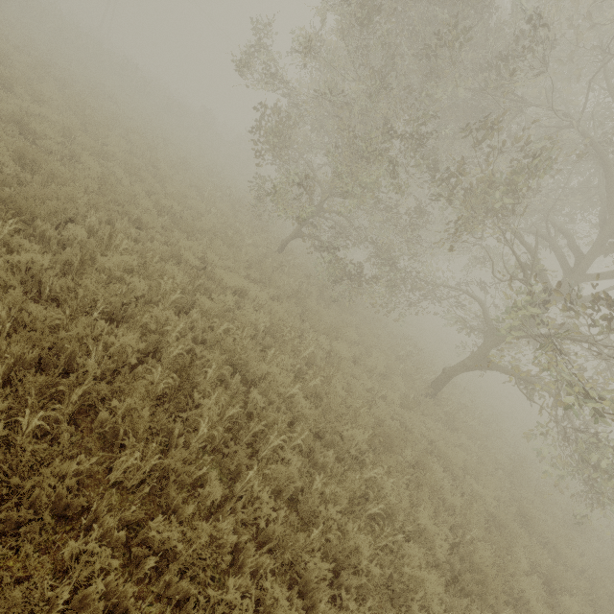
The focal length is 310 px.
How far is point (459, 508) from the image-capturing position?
634cm

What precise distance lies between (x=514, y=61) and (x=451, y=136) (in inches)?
145

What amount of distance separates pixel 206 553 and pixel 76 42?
32.6 m

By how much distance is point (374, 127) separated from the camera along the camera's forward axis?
30.8 ft

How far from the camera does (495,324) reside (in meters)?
12.8

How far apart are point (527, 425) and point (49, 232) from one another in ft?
73.5

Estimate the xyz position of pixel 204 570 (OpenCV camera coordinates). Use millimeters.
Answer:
(-1108, 2855, 3328)

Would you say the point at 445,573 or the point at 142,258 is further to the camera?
the point at 142,258

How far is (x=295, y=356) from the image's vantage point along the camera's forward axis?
7621 millimetres

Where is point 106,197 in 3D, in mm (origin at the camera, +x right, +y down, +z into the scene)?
(-5233, -2874, 8031)

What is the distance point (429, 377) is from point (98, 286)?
446 inches

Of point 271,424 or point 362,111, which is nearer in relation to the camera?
point 271,424

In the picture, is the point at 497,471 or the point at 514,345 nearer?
the point at 497,471

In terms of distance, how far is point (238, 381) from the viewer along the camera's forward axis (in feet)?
18.2

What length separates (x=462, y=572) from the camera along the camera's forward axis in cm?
541

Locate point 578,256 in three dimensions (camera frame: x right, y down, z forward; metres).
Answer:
(8.06, -1.50, 9.12)

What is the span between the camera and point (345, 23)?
7801 millimetres

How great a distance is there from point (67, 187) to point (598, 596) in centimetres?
1516

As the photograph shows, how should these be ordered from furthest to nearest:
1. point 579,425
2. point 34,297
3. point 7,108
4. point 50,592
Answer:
point 579,425 → point 7,108 → point 34,297 → point 50,592

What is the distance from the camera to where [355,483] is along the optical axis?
473 cm

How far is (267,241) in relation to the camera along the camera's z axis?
13.0m

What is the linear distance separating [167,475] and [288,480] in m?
1.65

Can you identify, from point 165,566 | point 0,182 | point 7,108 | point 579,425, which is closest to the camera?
point 165,566
